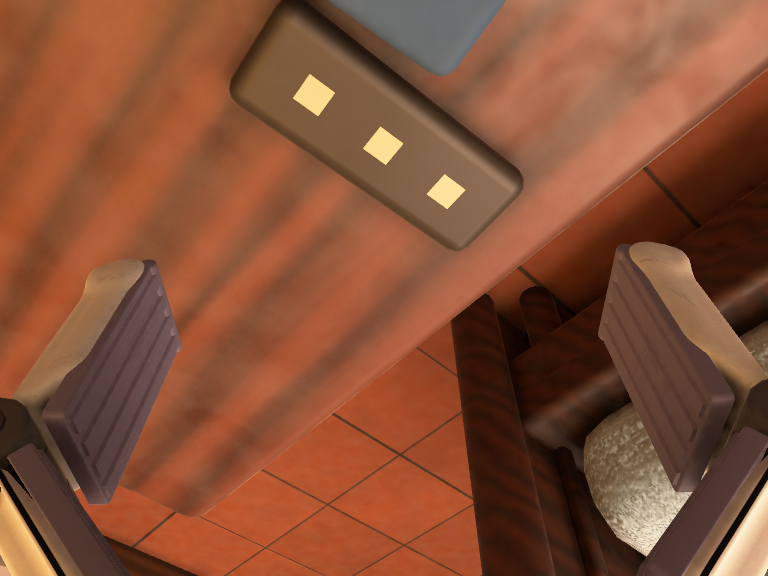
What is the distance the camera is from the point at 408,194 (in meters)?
0.27

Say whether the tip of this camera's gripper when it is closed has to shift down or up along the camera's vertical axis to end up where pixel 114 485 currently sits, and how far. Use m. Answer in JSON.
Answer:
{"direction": "down", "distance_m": 0.034}

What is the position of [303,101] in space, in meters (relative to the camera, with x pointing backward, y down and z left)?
(-0.247, -0.075, 0.032)

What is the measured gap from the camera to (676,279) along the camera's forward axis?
0.378 feet

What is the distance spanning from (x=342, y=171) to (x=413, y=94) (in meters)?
0.04

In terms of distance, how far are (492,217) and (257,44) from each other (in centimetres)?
12.4

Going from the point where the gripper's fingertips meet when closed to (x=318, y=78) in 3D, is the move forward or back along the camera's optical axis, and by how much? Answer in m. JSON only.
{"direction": "forward", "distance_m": 0.105}

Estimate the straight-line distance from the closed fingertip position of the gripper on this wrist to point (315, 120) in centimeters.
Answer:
13.8

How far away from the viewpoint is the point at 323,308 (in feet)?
1.09

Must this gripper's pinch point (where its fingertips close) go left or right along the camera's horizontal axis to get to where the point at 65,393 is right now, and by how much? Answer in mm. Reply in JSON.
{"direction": "left", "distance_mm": 52}

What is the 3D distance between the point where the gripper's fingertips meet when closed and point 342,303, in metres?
0.20

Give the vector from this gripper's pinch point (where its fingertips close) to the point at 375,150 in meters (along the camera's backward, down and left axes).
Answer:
(-0.123, -0.060, 0.004)

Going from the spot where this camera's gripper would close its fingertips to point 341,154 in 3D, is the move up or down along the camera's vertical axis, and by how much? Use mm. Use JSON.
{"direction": "up", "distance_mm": 58}

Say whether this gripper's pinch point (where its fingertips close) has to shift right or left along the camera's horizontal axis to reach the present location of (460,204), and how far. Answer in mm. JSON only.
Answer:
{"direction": "right", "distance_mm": 34}

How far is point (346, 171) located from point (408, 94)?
0.04m

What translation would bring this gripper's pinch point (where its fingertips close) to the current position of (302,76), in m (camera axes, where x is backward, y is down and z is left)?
(-0.105, -0.085, 0.033)

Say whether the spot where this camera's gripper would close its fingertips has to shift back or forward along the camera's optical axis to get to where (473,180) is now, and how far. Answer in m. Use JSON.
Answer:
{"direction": "forward", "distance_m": 0.131}

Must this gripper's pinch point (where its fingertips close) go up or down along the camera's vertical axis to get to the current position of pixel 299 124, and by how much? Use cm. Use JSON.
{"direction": "up", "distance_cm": 6.9}

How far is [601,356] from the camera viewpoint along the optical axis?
0.98m

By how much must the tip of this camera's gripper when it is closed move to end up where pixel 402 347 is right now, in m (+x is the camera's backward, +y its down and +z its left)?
(-0.212, 0.032, -0.010)
